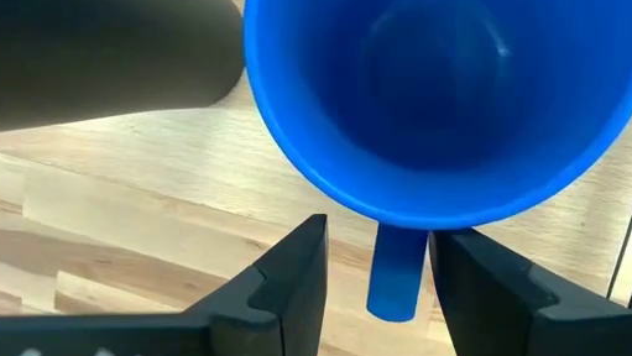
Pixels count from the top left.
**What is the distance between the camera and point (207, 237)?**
0.38 m

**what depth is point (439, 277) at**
0.10 m

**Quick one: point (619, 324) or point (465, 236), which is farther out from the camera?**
Point (465, 236)

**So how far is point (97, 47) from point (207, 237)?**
0.29 m

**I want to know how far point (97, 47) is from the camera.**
0.11 m

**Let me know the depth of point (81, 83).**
0.11 m

